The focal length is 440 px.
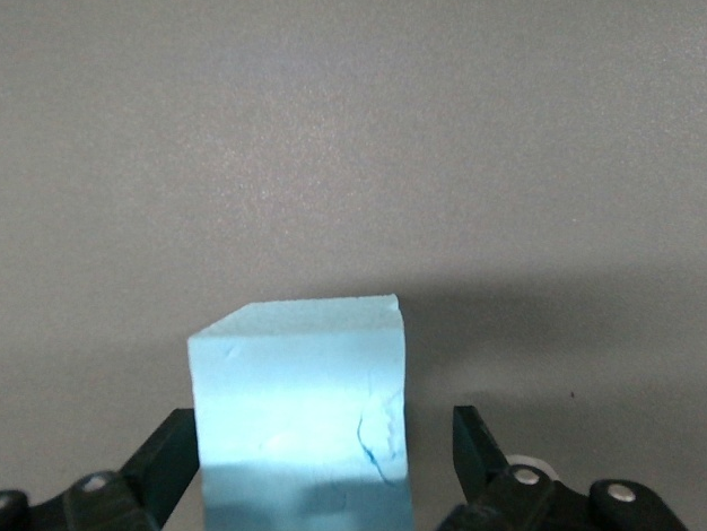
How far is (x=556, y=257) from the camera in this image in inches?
6.25

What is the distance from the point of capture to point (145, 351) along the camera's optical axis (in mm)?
172

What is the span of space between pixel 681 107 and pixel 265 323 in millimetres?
161

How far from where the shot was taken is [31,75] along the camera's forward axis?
17.0 centimetres

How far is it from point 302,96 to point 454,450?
137mm

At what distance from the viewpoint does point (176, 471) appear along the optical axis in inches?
5.25

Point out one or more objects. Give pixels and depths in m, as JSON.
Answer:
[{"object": "blue block", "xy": [294, 379], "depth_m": 0.109}]

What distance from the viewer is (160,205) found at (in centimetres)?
16.8

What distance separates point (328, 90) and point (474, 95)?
0.05 meters

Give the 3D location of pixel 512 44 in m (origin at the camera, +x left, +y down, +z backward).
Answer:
(-0.057, -0.079, -0.156)

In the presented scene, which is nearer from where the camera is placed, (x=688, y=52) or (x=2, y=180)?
(x=688, y=52)

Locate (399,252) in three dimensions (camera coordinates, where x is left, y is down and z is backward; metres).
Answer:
(-0.017, -0.005, -0.163)

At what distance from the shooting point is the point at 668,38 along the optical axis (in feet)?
0.50

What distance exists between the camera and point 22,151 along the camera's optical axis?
6.74 inches

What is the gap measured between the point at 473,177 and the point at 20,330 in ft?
0.62

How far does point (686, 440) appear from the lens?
15.8 centimetres
